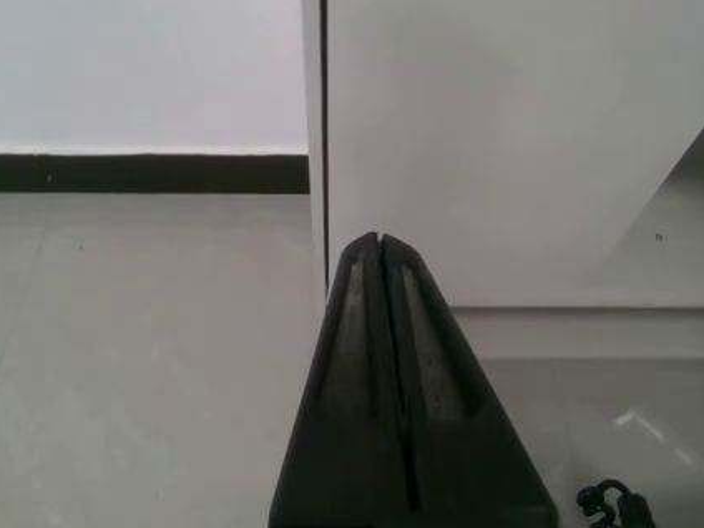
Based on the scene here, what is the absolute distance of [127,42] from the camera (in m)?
0.494

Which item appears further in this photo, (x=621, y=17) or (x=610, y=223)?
(x=610, y=223)

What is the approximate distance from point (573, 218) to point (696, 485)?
0.316m

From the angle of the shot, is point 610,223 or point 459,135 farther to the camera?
point 610,223

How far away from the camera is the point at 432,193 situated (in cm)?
33.4

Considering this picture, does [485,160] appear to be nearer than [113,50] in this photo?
Yes

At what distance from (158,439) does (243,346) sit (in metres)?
0.118

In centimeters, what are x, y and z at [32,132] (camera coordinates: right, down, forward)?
(-34.5, -14.2, 57.0)

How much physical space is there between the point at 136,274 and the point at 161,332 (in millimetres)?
80

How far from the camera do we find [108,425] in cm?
49.6

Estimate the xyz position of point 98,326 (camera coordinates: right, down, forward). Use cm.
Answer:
(-26.4, 6.5, 55.0)

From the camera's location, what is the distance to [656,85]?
0.902ft

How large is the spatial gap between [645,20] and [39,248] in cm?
60.3

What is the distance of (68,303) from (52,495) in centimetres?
19.6

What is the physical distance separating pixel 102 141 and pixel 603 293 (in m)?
0.522

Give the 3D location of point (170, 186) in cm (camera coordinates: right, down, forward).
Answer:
(-21.7, -9.1, 63.5)

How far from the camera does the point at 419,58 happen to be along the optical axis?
256 millimetres

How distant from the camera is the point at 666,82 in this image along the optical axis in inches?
10.80

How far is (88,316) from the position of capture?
0.555 metres

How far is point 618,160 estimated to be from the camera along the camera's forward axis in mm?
317

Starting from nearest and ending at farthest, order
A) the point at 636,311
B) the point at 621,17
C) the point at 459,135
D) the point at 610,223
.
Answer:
the point at 621,17 < the point at 459,135 < the point at 610,223 < the point at 636,311

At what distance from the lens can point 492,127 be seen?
0.293m

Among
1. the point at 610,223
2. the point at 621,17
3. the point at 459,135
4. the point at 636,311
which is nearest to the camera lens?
the point at 621,17
